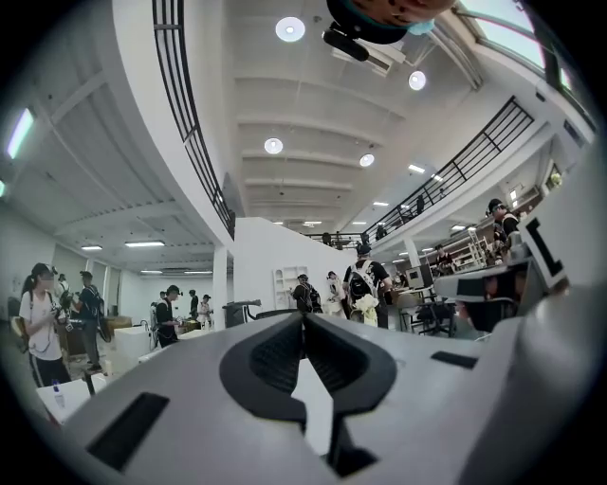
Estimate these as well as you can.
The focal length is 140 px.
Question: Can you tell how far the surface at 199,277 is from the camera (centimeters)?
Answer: It's 561.8 cm away.

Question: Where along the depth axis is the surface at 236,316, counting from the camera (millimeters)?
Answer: I'd estimate 2379 mm.

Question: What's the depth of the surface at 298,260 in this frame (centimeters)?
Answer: That's 450.8 cm.

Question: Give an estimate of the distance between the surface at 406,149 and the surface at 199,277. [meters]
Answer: Around 10.457 m.

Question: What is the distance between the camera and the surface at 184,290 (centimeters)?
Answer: Maybe 520.9 cm.

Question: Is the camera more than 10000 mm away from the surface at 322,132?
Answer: no

